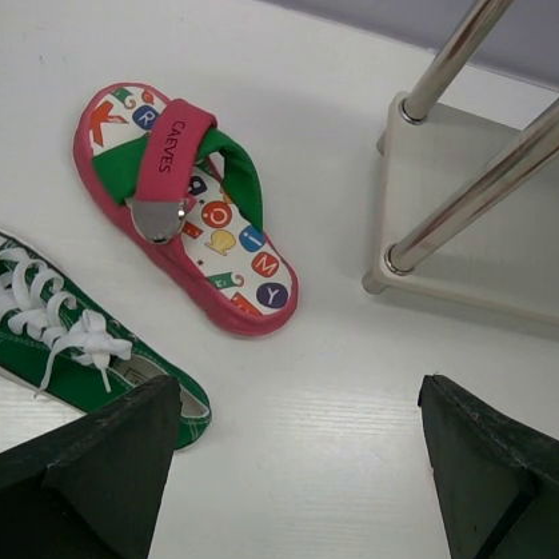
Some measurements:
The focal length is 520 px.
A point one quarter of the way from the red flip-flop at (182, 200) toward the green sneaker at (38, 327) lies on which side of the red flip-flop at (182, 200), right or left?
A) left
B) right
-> A
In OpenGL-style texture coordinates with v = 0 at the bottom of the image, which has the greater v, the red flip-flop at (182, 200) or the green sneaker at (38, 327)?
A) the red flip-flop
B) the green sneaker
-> A
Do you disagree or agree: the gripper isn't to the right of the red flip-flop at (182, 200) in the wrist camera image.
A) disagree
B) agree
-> A
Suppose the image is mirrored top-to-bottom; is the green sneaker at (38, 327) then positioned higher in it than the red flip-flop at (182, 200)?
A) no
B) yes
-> B
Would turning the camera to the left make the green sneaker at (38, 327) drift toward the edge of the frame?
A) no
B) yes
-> A
